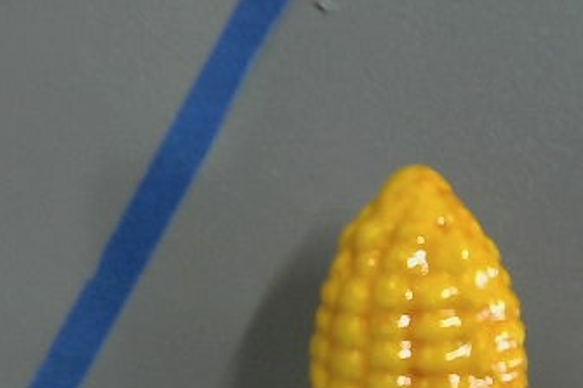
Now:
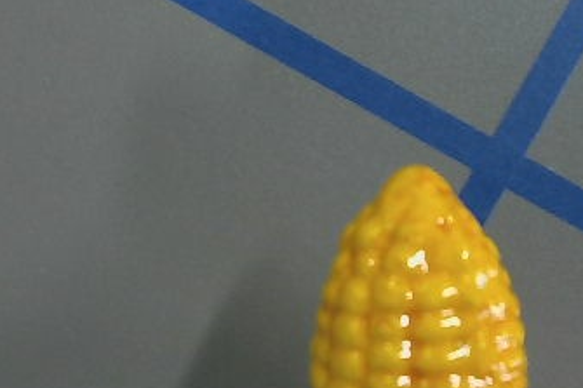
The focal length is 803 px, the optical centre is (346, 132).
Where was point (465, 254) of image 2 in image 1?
moved
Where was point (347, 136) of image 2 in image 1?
out of view
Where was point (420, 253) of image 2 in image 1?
moved
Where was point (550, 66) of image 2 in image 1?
out of view
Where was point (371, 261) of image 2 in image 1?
moved
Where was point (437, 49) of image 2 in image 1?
out of view
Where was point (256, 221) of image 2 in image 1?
out of view
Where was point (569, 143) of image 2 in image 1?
out of view
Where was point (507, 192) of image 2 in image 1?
out of view
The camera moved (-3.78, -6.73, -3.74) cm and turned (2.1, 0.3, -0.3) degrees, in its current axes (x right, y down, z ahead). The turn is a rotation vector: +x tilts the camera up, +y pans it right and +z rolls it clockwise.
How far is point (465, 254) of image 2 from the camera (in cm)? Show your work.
In image 1: it moved, so can't triangulate
Depth ≈ 12.8 cm
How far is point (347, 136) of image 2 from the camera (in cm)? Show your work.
In image 1: out of view, so can't triangulate
Depth ≈ 21.2 cm
